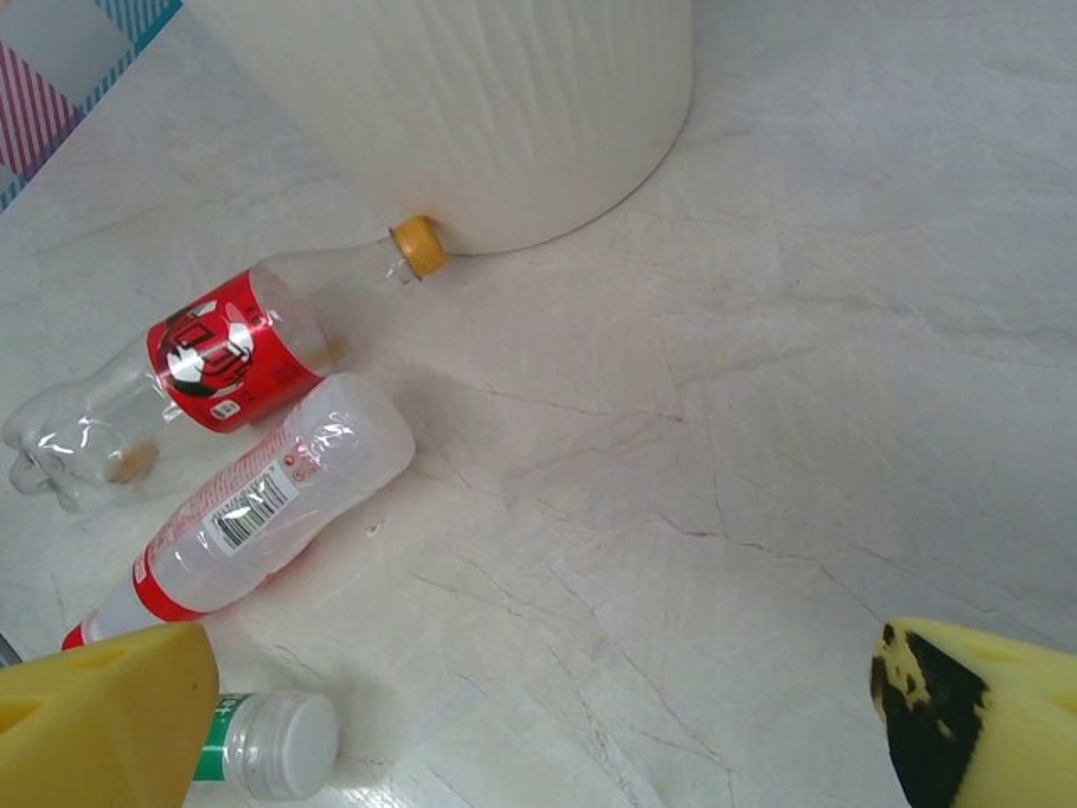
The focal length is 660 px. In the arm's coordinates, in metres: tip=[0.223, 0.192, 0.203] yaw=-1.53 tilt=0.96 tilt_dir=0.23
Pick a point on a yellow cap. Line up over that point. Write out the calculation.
Yellow cap: at (416, 239)
Going straight down, the gripper lands at: (676, 712)
Error right in the picture ≈ -0.103 m
Error up in the picture ≈ 0.221 m
Picture right, in the arm's axes = (cos(yaw), sin(yaw)) = (cos(-1.53), sin(-1.53)) = (0.041, -0.999)
Picture up, in the arm's axes = (-sin(yaw), cos(yaw)) = (0.999, 0.041)
Move = error right · picture right + error up · picture up = -0.103 · (0.041, -0.999) + 0.221 · (0.999, 0.041) = (0.217, 0.112) m
Goal = tip + move = (0.223, 0.192) + (0.217, 0.112) = (0.440, 0.304) m
Length of the move = √(0.217² + 0.112²) = 0.244 m
Already lined up (within 0.02 m)? 0.244 ≥ 0.02, so no
